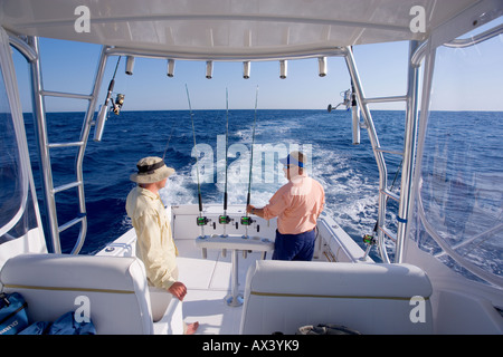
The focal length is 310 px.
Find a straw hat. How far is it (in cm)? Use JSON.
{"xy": [151, 170], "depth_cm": 217.5}
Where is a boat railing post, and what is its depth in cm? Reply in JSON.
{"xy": [408, 153], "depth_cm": 246.2}
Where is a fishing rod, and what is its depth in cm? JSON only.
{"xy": [200, 218], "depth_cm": 290.6}
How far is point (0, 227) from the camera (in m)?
2.029
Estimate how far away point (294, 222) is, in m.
2.639
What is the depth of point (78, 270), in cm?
168.2
